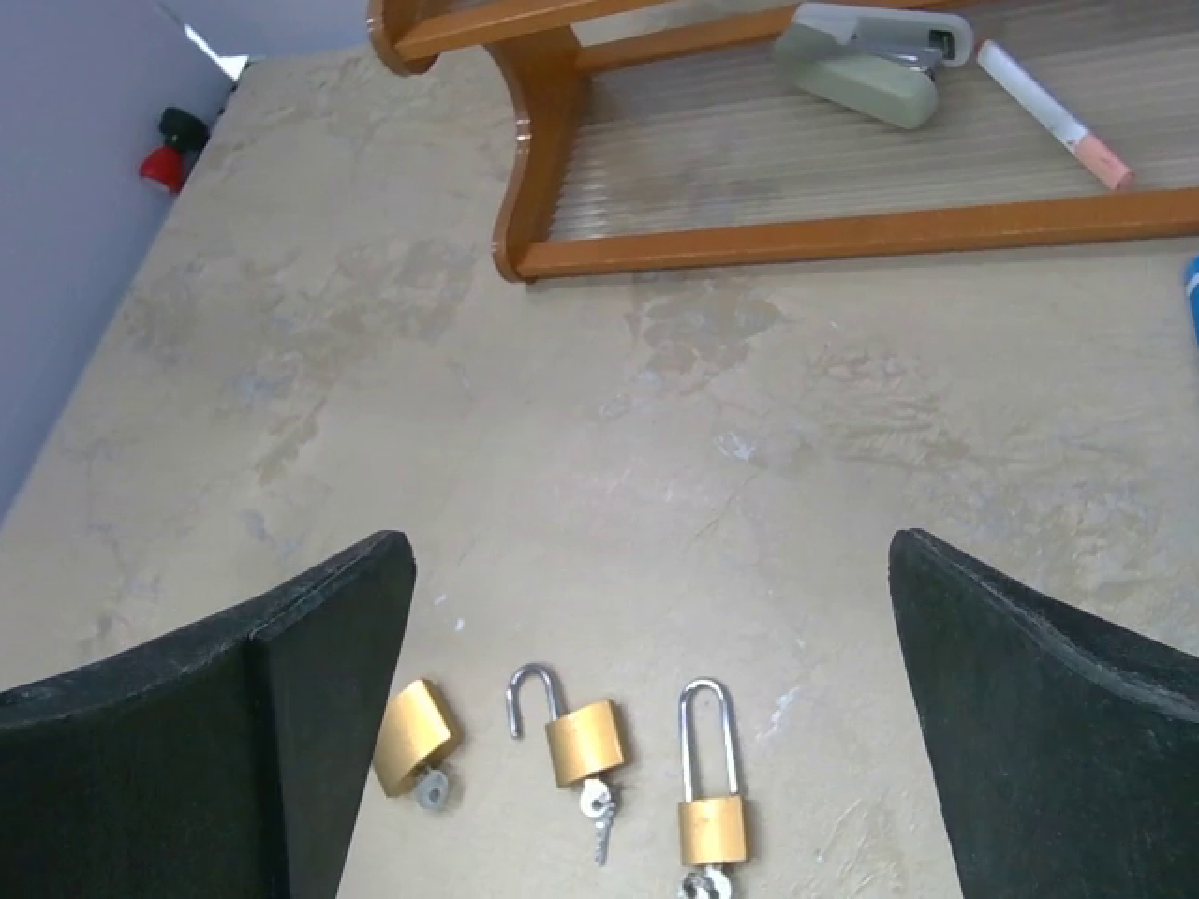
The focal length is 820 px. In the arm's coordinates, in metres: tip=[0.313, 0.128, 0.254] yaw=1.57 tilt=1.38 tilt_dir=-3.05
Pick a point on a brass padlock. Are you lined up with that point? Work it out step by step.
Brass padlock: pixel (418, 731)
Going straight down, the gripper lands at: (878, 731)
Gap right in the image ≈ -0.234 m
Gap up in the image ≈ 0.011 m
Image right, in the arm's axes = (cos(yaw), sin(yaw)) = (cos(1.57), sin(1.57)) = (0.001, 1.000)
Image up, in the arm's axes = (-sin(yaw), cos(yaw)) = (-1.000, 0.001)
Move = gap right × image right + gap up × image up = -0.234 × (0.001, 1.000) + 0.011 × (-1.000, 0.001) = (-0.011, -0.234) m
Goal = tip + move = (0.313, 0.128) + (-0.011, -0.234) = (0.302, -0.106) m
Distance to move = √((-0.011)² + (-0.234)²) = 0.234 m
Lined up (within 0.02 m)? 0.234 ≥ 0.02, so no
